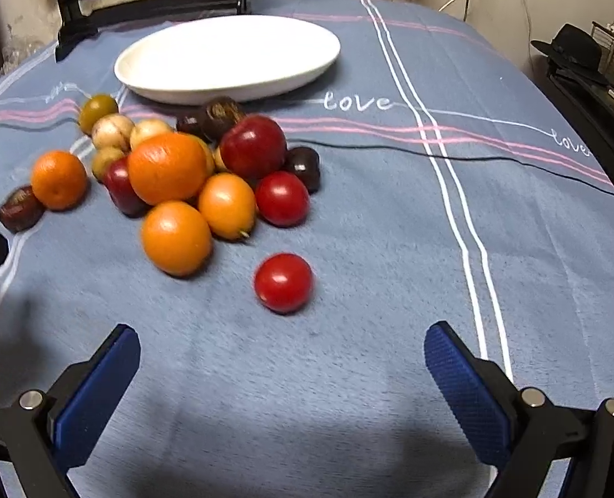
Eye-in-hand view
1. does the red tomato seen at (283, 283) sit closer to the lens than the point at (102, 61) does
Yep.
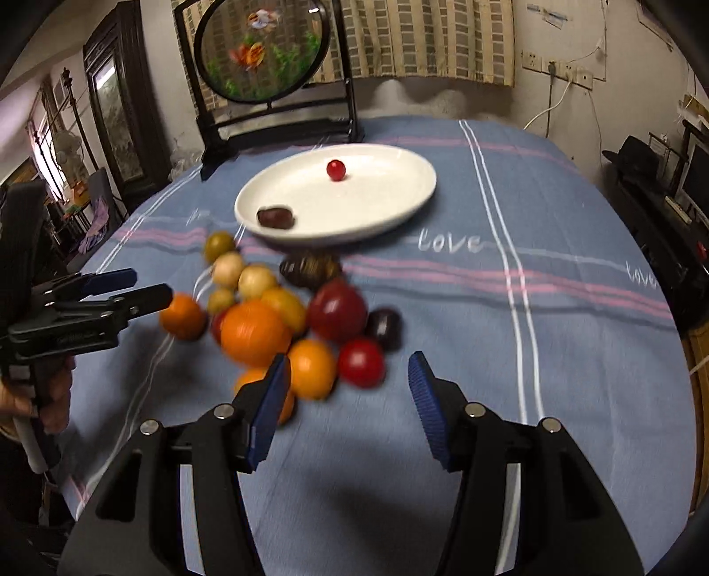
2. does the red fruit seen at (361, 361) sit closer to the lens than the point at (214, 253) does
Yep.
